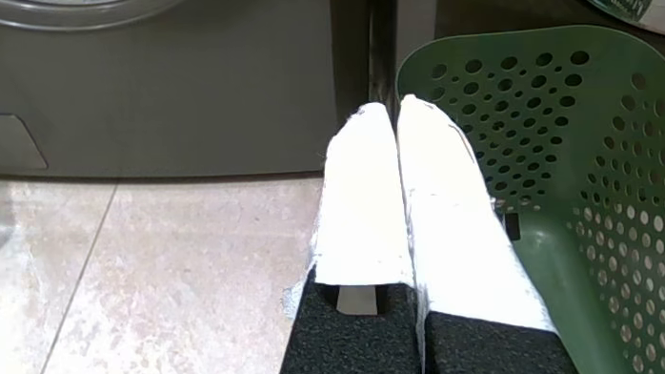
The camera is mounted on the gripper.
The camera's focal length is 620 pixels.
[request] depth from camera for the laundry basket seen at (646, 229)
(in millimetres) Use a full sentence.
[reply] The z-distance from the camera to the laundry basket seen at (646, 229) is 669 mm.
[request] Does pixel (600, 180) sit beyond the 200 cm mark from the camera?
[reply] No
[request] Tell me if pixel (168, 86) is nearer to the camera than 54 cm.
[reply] No
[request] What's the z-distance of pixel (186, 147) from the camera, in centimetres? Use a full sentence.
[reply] Pixel (186, 147) is at a depth of 90.3 cm.
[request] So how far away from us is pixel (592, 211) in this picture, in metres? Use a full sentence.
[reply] Relative to the camera, pixel (592, 211) sits at a depth of 0.785 m.
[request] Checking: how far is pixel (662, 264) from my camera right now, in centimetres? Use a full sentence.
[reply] Pixel (662, 264) is at a depth of 64.9 cm.
